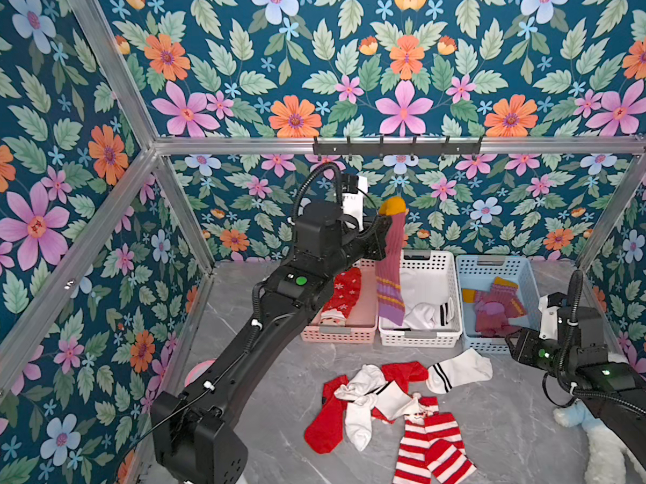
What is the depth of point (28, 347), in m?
0.598
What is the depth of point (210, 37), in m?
0.780
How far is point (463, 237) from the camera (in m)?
1.194
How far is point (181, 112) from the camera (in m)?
0.901
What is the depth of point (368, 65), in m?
0.820
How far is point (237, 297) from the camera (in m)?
1.141
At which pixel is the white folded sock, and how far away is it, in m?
(470, 366), 0.991 m
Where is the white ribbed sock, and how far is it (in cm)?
(368, 391), 92.2 cm
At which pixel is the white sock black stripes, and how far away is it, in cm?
(446, 309), 107.7 cm
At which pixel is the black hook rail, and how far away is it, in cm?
(413, 148), 93.1 cm
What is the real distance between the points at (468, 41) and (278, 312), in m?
0.673
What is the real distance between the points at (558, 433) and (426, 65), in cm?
85.5
